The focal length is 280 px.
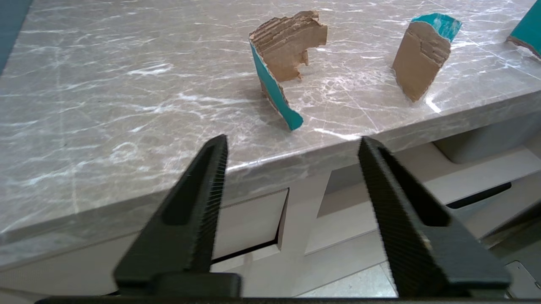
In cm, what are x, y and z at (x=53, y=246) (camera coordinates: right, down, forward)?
(-15.0, 6.4, 19.2)

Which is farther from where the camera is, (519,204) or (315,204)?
(519,204)

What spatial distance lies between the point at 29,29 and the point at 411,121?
438 mm

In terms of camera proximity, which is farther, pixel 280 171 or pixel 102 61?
pixel 102 61

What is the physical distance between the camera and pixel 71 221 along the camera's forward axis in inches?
7.01

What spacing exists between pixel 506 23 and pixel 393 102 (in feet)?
0.81

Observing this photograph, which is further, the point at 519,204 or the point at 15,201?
the point at 519,204

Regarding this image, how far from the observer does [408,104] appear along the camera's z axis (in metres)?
0.24

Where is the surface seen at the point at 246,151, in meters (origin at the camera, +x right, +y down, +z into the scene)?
(-0.016, -0.003, 0.206)

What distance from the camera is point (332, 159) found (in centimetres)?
22.8

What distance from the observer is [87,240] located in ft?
0.66

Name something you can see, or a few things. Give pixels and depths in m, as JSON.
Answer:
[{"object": "brown scrap", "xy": [283, 55], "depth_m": 0.235}]

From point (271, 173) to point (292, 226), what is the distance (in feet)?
0.74

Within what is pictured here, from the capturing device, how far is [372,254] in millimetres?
975

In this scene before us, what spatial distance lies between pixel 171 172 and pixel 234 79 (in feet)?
0.38

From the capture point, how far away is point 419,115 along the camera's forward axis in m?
0.23

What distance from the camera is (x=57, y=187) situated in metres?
0.18

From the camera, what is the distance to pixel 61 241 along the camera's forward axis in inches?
7.51
